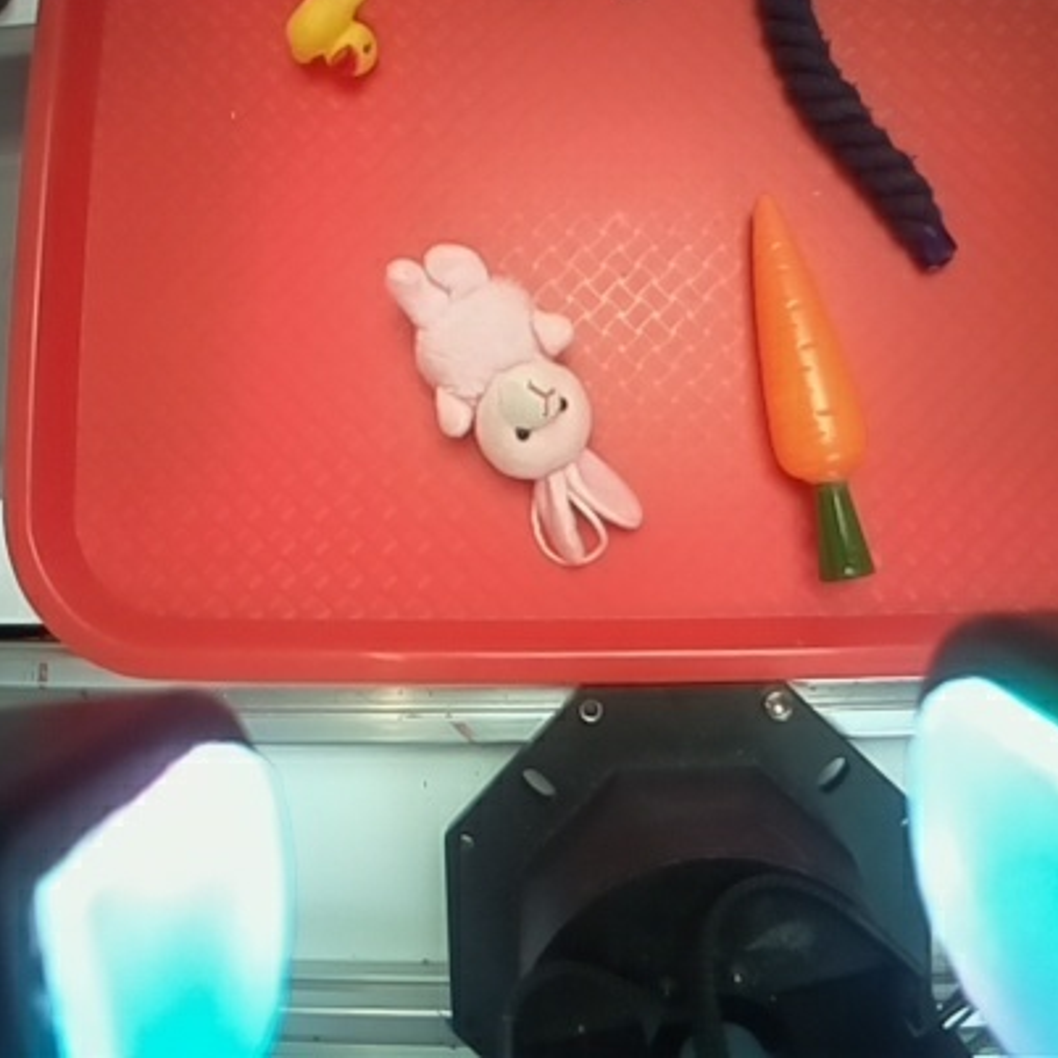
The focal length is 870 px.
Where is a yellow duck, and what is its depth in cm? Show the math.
Pixel: (332, 30)
Opposite edges: (294, 14), (373, 32)
Size in the image = √((373 - 294)² + (32 - 14)²) = 81 px
Physical size ≈ 2.6 cm
Depth = focal length · physical size / size in the image = 870 · 2.6 / 81 = 27.9 cm
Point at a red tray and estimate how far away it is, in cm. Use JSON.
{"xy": [206, 480], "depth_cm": 28.6}
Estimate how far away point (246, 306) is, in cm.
29.2
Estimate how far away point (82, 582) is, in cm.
27.8
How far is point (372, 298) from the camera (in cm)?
29.2
